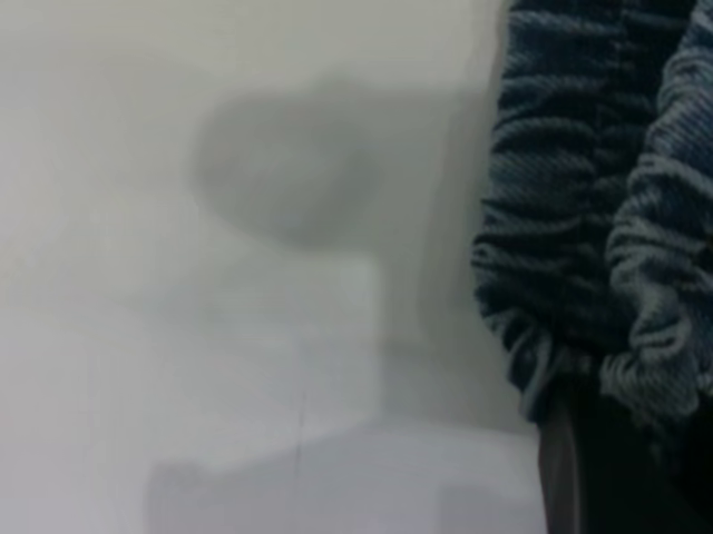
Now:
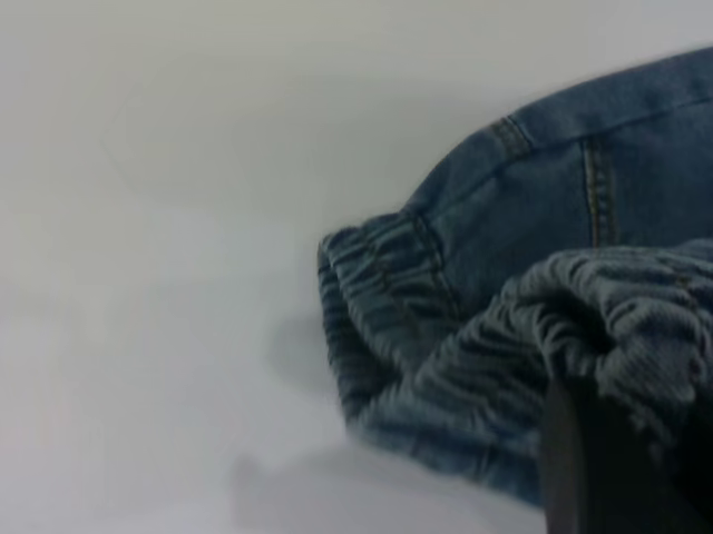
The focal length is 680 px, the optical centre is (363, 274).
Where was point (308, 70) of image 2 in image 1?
out of view
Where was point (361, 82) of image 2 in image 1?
out of view
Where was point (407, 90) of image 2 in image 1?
out of view
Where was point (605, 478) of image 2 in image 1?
on the gripper
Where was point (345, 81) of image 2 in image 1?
out of view
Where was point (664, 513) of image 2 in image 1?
on the gripper
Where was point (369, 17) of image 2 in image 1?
out of view
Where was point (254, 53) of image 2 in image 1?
out of view
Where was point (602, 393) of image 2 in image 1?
on the gripper
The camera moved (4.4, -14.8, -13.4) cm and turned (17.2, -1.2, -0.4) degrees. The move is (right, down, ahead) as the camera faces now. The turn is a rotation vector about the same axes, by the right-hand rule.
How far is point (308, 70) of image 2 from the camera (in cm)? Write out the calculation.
Same point in image 1: out of view, so can't triangulate
Estimated depth ≈ 31.6 cm
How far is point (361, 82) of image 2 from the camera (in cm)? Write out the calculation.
Same point in image 1: out of view, so can't triangulate
Estimated depth ≈ 31.5 cm
